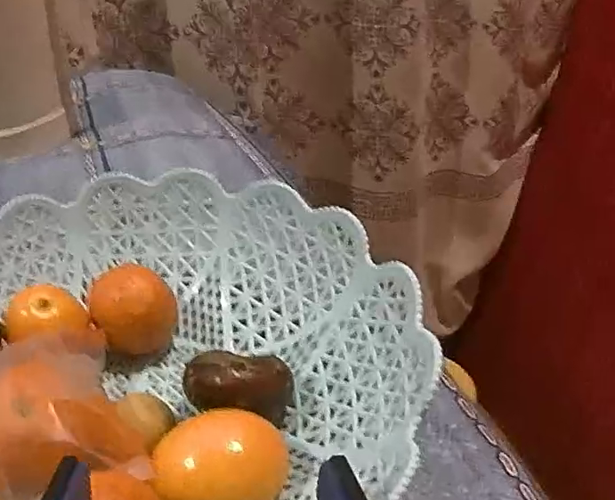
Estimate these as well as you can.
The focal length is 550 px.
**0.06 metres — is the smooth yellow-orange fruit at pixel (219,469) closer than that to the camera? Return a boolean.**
false

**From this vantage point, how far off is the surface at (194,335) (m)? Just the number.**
0.242

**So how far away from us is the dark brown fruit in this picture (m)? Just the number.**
0.180

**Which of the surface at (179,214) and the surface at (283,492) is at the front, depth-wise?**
surface at (283,492)

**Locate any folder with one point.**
not in frame

